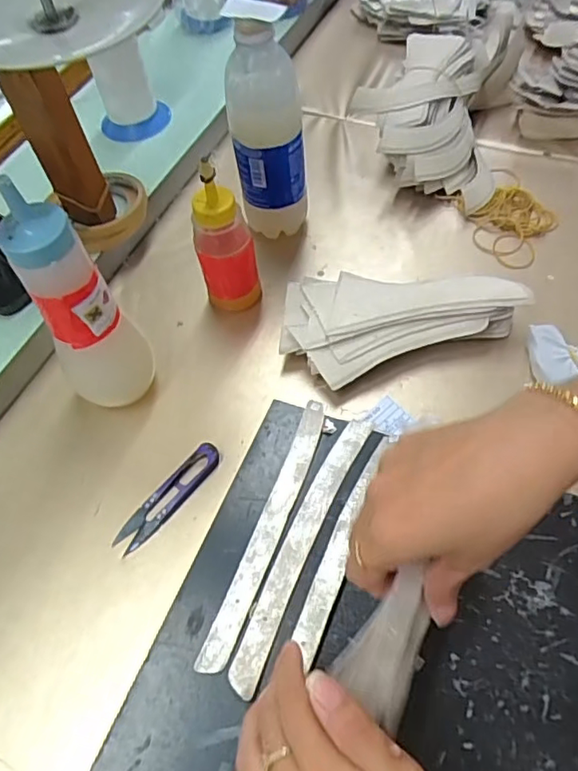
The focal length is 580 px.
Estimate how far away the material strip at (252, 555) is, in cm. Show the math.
Edges: (322, 405), (205, 674)
Real size ≈ 20.4 cm
Size in the image = √((322 − 205)² + (674 − 405)²) = 293 px
Distance = focal length × real size / size in the image = 580 × 20.4 / 293 = 40.4 cm
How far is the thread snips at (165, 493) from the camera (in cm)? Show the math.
Edges: (214, 446), (114, 547)
Real size ≈ 10.9 cm
Size in the image = √((214 − 114)² + (547 − 446)²) = 142 px
Distance = focal length × real size / size in the image = 580 × 10.9 / 142 = 44.5 cm
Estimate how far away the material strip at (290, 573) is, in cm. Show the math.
Edges: (355, 421), (235, 693)
Real size ≈ 20.2 cm
Size in the image = √((355 − 235)² + (693 − 421)²) = 297 px
Distance = focal length × real size / size in the image = 580 × 20.2 / 297 = 39.4 cm
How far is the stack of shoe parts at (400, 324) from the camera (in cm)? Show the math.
Edges: (284, 298), (529, 303)
Real size ≈ 21.3 cm
Size in the image = √((529 − 284)² + (303 − 298)²) = 245 px
Distance = focal length × real size / size in the image = 580 × 21.3 / 245 = 50.4 cm
